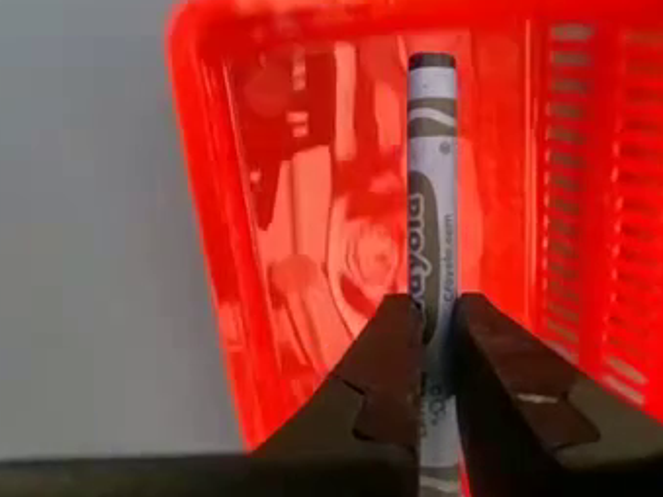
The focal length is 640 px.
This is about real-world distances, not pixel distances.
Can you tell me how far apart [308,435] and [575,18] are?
0.135 m

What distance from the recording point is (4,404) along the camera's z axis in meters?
0.169

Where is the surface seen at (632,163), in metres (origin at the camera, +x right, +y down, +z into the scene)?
(0.076, -0.021, 0.154)

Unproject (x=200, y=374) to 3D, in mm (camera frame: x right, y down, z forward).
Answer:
(-36, 35, 182)

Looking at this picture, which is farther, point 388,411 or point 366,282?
point 366,282

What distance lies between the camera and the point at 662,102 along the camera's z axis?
142 millimetres

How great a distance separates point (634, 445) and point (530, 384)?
0.015 metres

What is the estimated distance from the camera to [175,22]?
0.095 m

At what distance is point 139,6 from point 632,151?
0.123 metres

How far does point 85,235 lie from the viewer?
16.0 cm

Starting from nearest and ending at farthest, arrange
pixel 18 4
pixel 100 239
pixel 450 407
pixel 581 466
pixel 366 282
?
pixel 581 466 → pixel 450 407 → pixel 18 4 → pixel 100 239 → pixel 366 282

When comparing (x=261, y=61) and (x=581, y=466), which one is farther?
(x=261, y=61)

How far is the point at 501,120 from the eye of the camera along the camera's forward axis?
0.178 m

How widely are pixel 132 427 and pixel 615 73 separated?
15.9 cm

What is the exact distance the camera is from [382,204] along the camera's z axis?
7.03 inches

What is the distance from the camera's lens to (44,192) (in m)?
0.154

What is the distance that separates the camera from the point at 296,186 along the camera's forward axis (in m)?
0.169

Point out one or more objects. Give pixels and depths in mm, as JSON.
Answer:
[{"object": "grey crayon", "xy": [431, 190], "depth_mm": 96}, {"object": "red tray", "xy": [609, 134], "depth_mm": 159}]
